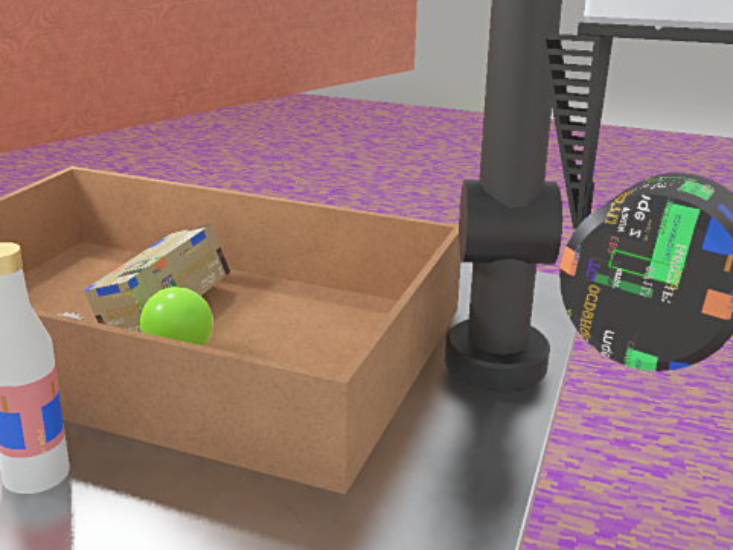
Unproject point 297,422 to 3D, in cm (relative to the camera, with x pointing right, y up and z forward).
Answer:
(-6.3, -13.5, 80.0)

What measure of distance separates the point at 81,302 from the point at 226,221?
222 mm

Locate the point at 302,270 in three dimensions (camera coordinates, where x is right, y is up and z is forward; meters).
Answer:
(-0.089, 0.007, 1.205)

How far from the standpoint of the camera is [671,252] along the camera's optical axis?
378 mm

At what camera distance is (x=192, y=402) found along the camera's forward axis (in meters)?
0.837

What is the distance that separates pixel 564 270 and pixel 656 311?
0.045 meters

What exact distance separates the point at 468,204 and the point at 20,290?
1.456ft

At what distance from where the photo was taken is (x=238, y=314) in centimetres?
112.4

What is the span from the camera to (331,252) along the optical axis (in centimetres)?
117.7

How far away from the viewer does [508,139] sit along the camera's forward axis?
0.883 m

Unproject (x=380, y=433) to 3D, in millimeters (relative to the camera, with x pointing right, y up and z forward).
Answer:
(14, -161, 893)

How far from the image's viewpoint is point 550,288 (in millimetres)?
1218

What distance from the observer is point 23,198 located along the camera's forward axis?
119.2 cm

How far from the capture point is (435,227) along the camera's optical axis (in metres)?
1.108

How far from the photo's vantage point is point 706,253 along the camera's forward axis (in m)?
0.372
